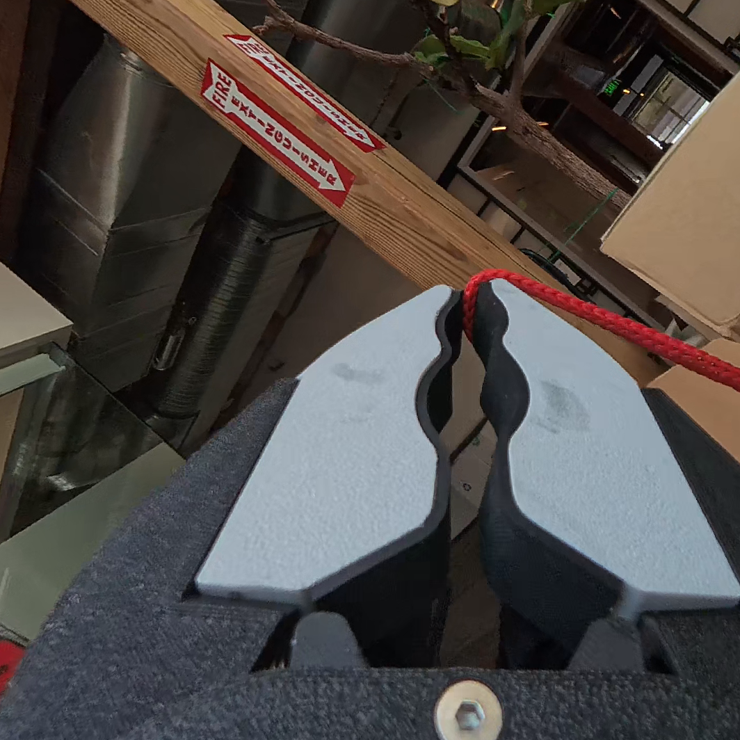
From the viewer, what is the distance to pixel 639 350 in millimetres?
1240

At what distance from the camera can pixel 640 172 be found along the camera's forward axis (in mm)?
4242

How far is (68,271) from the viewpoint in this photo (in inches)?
101.14

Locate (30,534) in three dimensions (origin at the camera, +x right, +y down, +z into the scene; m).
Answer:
(-0.945, 0.463, 1.900)

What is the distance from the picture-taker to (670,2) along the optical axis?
11.393 feet

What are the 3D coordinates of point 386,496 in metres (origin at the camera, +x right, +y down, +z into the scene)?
(0.003, 0.016, 0.077)

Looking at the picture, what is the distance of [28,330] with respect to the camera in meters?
2.25

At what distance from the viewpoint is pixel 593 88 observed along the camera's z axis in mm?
4189

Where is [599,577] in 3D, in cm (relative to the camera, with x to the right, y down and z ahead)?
(2.8, 2.4, 6.3)

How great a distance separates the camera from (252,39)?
1.43 m

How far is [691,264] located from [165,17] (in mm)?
1363

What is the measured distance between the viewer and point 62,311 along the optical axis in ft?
8.83

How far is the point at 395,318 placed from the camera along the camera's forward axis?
0.11 m

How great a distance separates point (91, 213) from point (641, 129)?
3.96 m
